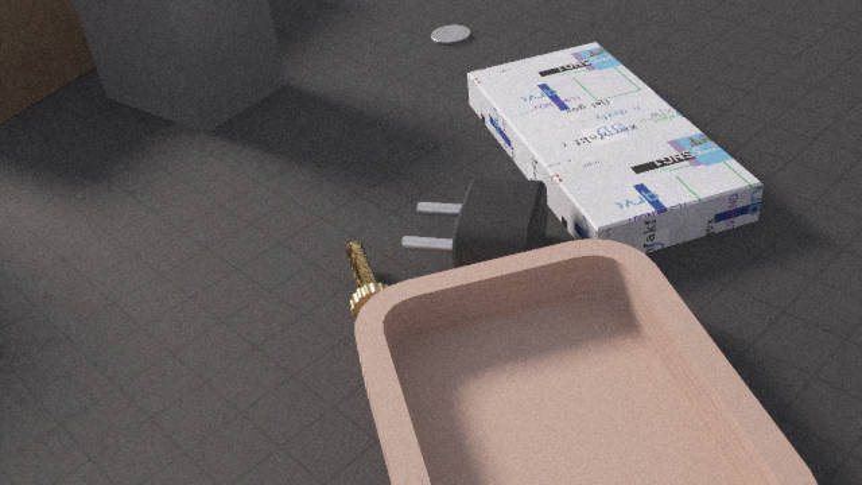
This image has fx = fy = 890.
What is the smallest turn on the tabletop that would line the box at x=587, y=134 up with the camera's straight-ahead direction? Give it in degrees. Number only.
13
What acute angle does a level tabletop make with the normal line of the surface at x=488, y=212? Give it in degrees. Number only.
90
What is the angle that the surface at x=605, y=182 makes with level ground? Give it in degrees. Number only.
0
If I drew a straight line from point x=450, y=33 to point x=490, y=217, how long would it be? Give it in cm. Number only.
18.6
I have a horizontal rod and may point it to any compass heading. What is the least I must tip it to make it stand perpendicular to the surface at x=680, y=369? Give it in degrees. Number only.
0
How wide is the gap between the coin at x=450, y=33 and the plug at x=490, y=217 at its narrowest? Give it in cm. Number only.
14.6
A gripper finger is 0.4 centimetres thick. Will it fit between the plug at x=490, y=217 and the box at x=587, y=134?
yep
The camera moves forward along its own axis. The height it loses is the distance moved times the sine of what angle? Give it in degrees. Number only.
37
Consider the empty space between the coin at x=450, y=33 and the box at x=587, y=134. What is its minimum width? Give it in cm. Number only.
5.9
